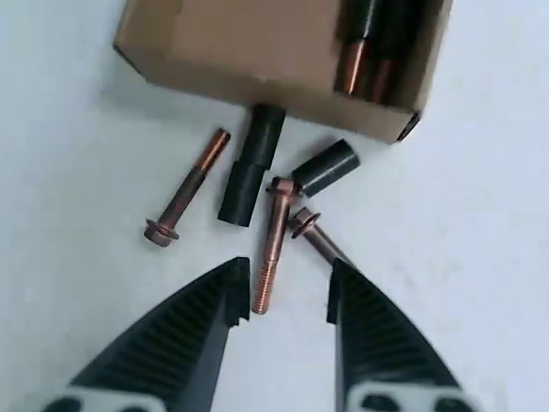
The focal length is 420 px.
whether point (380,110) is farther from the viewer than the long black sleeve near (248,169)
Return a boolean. false
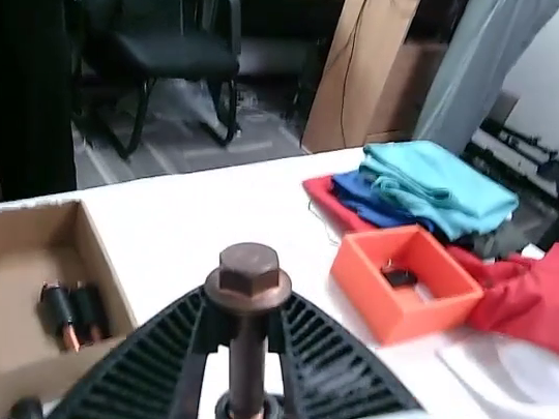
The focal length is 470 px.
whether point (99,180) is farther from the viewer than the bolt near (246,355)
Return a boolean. true
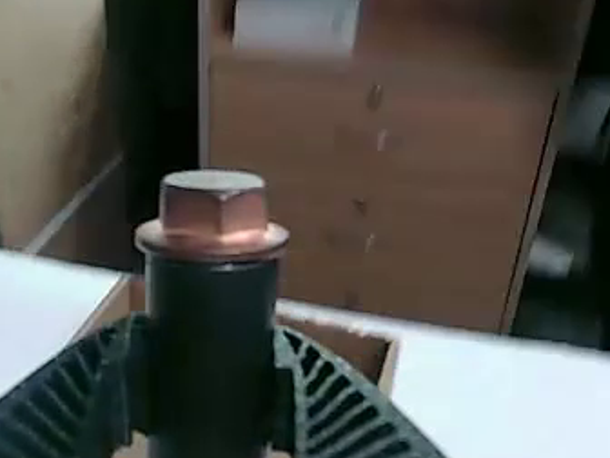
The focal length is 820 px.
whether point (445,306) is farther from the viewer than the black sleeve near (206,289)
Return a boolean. true
